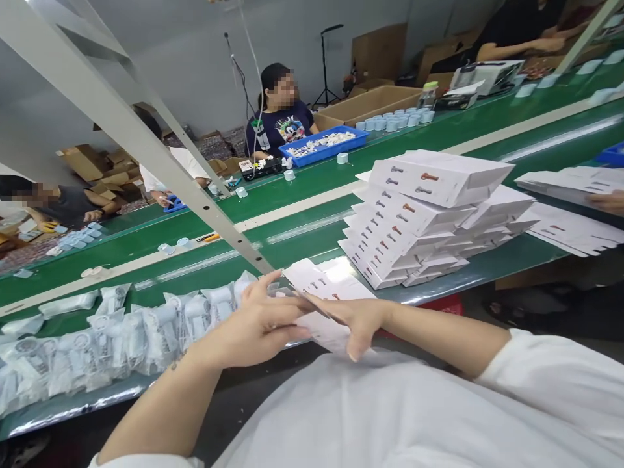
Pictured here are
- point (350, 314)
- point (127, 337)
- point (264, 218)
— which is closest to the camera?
point (350, 314)

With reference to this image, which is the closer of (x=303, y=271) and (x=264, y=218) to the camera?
(x=303, y=271)

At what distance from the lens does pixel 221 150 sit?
2752mm

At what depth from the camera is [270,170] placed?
3.840ft

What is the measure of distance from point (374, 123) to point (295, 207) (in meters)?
0.972

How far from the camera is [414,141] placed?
1484 mm

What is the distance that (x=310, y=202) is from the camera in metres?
0.915

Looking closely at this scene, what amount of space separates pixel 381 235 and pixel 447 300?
701 mm

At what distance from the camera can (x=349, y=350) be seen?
0.247 m

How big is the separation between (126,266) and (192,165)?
2.819 ft

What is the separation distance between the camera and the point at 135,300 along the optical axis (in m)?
0.734

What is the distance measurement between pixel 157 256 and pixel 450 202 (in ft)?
3.549

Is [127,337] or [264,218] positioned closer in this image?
[127,337]

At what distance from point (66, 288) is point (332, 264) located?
1265mm

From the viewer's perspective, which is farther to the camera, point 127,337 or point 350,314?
point 127,337

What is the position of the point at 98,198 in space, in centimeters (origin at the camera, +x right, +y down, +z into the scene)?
(-160.0, -35.8, 120.3)

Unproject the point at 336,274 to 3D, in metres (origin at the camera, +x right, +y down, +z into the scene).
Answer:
(0.068, 0.175, 0.701)

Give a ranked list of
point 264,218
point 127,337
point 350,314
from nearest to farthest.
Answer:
point 350,314 < point 127,337 < point 264,218

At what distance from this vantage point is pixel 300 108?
136.5cm

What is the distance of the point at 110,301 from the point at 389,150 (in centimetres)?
185.3

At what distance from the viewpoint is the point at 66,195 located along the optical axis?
3.419 ft

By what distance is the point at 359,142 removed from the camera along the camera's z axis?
4.115 ft

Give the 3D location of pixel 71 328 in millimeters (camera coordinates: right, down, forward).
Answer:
(-1145, 606, 724)
